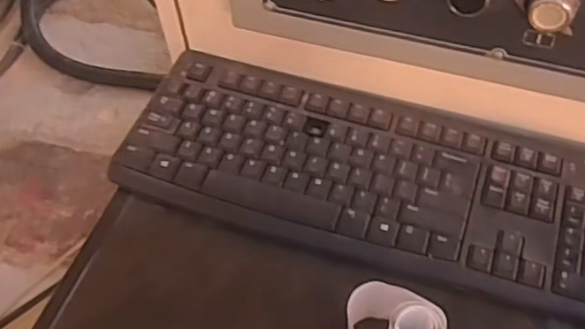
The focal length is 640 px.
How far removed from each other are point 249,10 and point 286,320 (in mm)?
239

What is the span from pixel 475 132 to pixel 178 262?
0.264m

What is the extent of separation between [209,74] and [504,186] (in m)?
0.276

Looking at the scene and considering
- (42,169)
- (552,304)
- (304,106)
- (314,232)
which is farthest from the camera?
(42,169)

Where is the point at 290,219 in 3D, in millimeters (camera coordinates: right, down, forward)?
(-1, 43, 506)

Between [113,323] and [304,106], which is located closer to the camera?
[113,323]

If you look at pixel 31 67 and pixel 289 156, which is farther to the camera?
pixel 31 67

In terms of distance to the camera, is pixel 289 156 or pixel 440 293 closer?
pixel 440 293

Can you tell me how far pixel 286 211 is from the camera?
1.669 ft

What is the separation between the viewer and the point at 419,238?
19.08 inches

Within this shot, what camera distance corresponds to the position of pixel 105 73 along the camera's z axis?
199.5cm

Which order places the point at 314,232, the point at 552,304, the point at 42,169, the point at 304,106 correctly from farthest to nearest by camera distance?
the point at 42,169 > the point at 304,106 > the point at 314,232 > the point at 552,304

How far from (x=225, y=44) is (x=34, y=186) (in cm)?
145.6

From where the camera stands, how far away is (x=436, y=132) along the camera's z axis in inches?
21.13

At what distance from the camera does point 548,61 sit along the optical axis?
0.448 meters

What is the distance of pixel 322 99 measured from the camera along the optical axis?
56.2 centimetres

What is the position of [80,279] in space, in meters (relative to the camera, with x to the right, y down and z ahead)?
(-0.155, 0.085, 0.493)

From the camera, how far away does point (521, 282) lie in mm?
460

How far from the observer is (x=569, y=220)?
1.585 feet

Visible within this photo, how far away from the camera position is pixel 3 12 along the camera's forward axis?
218.5 cm

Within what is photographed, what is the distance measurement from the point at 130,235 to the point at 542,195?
1.068 ft

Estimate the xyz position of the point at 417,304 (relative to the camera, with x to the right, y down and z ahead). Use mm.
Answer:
(80, 89, 407)
